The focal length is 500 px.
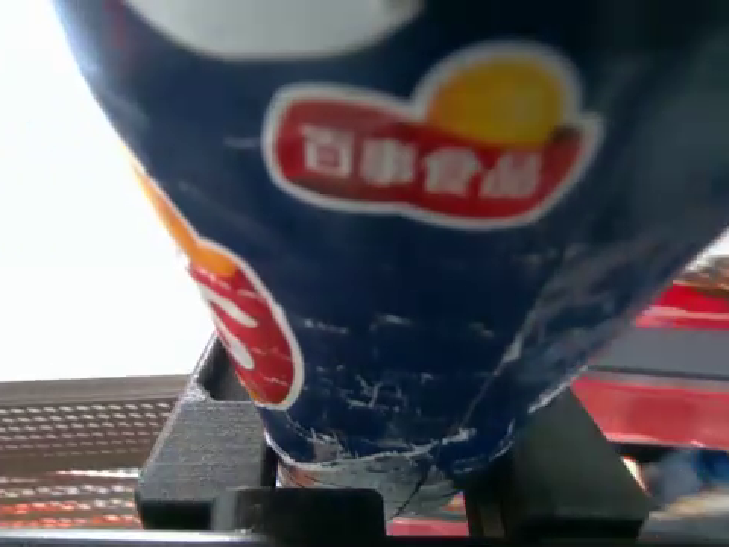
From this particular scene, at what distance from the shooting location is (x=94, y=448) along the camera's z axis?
34.4 centimetres

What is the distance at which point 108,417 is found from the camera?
0.32 m

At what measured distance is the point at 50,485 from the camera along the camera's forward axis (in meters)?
0.35

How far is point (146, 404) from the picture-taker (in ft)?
1.04

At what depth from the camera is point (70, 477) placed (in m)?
0.35

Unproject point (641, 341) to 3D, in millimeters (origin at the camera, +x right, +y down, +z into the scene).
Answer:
(161, 40, 304)

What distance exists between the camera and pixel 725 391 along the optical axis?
0.958 feet

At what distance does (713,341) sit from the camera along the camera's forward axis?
12.13 inches

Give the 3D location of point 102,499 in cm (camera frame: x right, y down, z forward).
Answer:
(-19.7, 17.0, 35.3)

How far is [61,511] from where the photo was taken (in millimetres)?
347

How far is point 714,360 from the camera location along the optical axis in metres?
0.30
